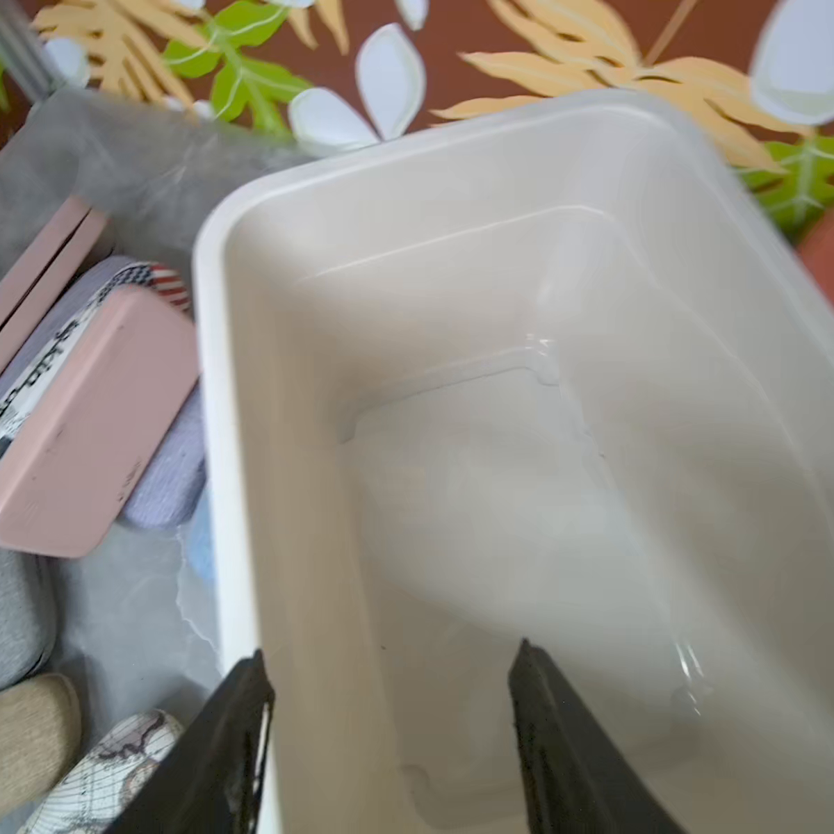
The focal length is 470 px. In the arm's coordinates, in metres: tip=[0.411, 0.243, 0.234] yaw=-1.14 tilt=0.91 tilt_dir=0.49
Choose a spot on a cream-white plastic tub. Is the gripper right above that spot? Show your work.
Cream-white plastic tub: pixel (213, 362)
Where the gripper would land: (408, 665)
Offset right in the image ≈ -0.070 m
Offset up in the image ≈ 0.103 m
Image right, in the arm's axes = (cos(yaw), sin(yaw)) = (cos(-1.14), sin(-1.14)) = (0.418, -0.909)
Image up, in the arm's axes = (-sin(yaw), cos(yaw)) = (0.909, 0.418)
Move = offset right * image right + offset up * image up = -0.070 * (0.418, -0.909) + 0.103 * (0.909, 0.418) = (0.064, 0.107) m
Target = tip + move = (0.411, 0.243) + (0.064, 0.107) = (0.475, 0.350) m
Length of the move = sqrt(0.064^2 + 0.107^2) = 0.125 m
Lined up (within 0.02 m)? 0.125 >= 0.02, so no
